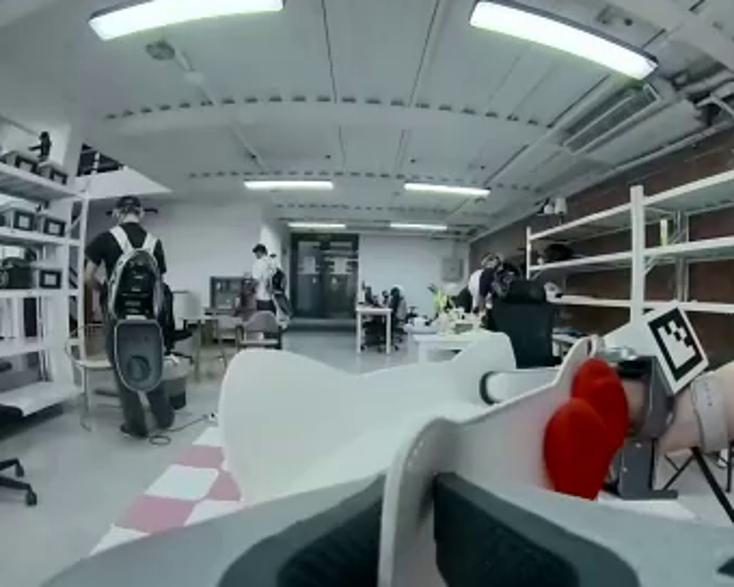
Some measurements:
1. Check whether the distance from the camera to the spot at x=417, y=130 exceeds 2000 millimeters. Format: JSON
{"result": true}
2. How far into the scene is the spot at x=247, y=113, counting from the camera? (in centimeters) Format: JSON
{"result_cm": 324.3}
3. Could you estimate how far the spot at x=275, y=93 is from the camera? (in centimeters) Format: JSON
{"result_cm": 302.8}
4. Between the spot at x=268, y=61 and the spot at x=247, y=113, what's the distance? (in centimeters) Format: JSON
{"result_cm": 85.2}
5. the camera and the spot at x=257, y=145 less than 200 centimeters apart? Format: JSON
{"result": false}
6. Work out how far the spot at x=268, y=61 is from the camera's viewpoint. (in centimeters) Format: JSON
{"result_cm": 250.6}
